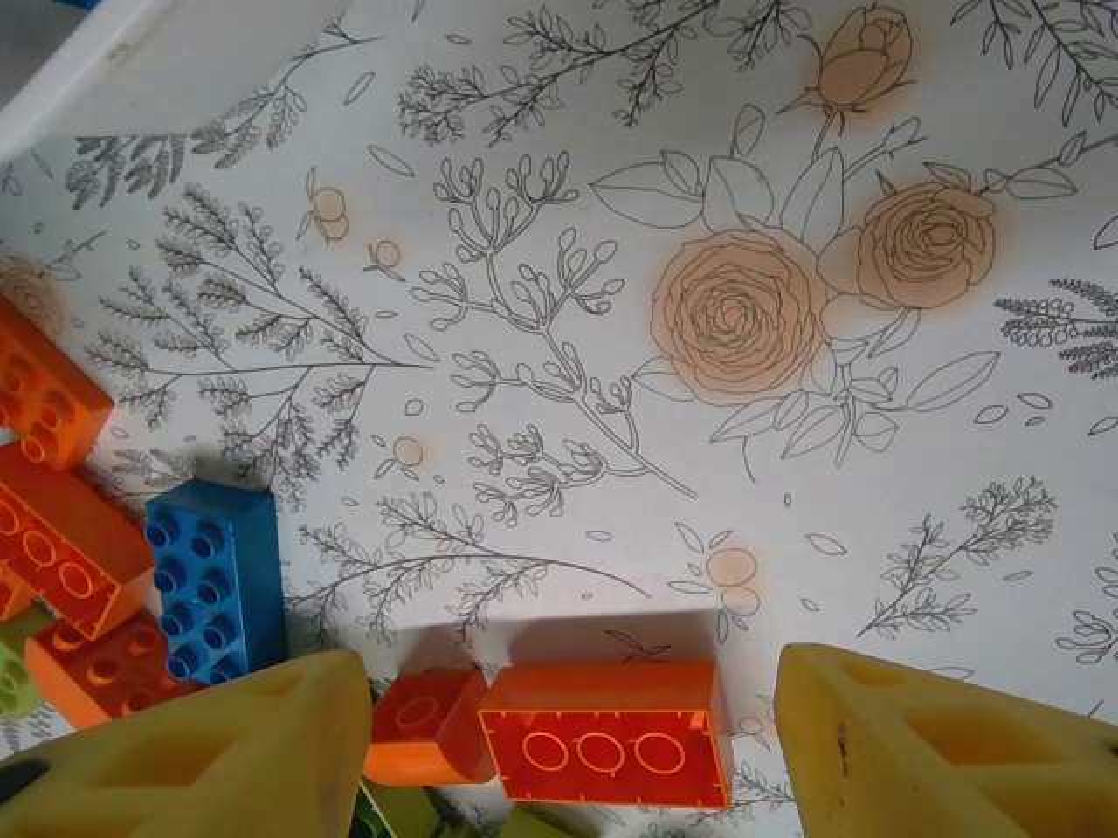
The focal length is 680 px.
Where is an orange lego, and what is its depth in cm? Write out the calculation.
Pixel: (619, 734)
Endpoints: (486, 734), (725, 734)
Size in the image = 725 − 486 = 239 px
Actual size ≈ 6.5 cm
Depth = focal length × actual size / size in the image = 680 × 6.5 / 239 = 18.5 cm
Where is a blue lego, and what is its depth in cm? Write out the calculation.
Pixel: (212, 531)
Endpoints: (155, 586), (280, 574)
Size in the image = √((280 − 155)² + (586 − 574)²) = 126 px
Actual size ≈ 3.7 cm
Depth = focal length × actual size / size in the image = 680 × 3.7 / 126 = 20.0 cm
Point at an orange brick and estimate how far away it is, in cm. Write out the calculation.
Pixel: (79, 554)
Endpoints: (23, 580), (97, 496)
Size in the image = √((97 − 23)² + (580 − 496)²) = 112 px
Actual size ≈ 3.8 cm
Depth = focal length × actual size / size in the image = 680 × 3.8 / 112 = 23.1 cm
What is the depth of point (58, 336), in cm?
21.8
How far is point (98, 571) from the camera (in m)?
0.218
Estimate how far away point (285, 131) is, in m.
0.175
